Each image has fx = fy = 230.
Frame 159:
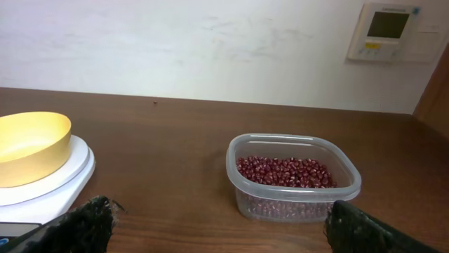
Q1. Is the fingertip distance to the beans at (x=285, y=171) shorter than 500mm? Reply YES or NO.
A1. YES.

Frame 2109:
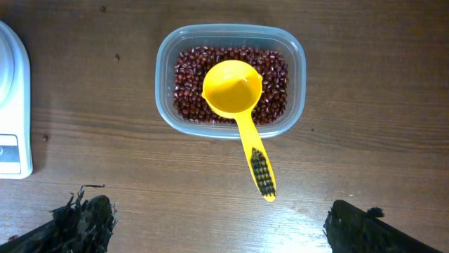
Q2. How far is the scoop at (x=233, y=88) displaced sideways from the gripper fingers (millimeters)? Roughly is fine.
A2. Right by 11mm.

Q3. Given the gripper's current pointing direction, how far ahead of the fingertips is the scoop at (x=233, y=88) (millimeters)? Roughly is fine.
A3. 180mm.

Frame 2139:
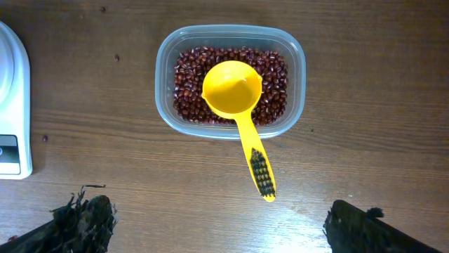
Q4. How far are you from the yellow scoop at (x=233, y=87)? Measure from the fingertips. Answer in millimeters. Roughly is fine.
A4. 183mm.

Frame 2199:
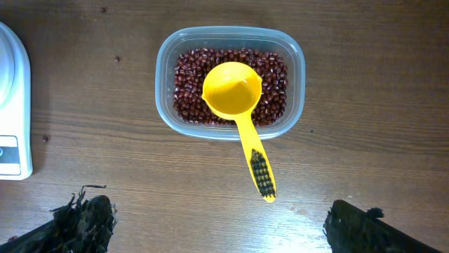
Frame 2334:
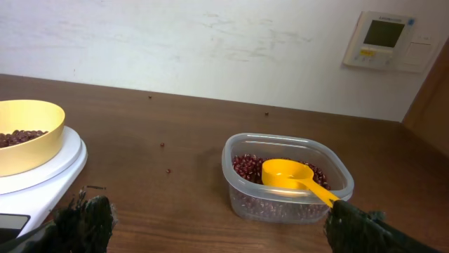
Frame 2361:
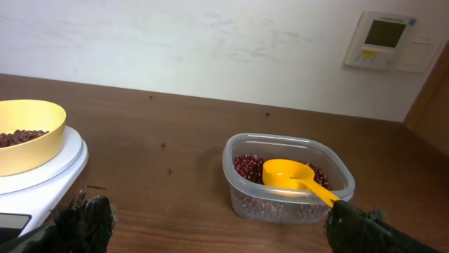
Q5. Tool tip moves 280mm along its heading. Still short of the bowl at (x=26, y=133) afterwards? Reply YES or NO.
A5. NO.

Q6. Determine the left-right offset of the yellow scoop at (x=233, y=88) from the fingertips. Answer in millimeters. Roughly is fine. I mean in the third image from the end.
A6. Right by 11mm.

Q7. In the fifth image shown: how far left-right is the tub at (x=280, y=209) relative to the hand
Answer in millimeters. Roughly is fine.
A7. Right by 69mm.

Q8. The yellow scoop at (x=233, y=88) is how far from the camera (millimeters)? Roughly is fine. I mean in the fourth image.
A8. 259mm.

